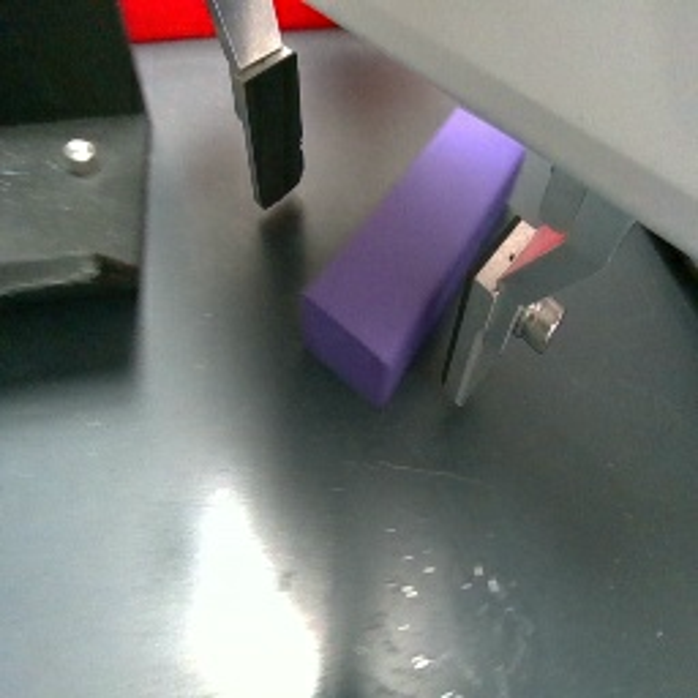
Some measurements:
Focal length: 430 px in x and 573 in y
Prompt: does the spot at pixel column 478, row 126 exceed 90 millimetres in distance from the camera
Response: Yes

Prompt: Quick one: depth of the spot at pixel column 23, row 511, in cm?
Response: 11.6

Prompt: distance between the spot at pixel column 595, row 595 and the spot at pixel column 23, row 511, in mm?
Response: 157

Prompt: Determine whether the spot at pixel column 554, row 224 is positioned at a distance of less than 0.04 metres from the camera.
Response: No

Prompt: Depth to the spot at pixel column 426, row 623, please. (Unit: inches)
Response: 4.3

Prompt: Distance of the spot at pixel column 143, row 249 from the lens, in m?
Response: 0.159

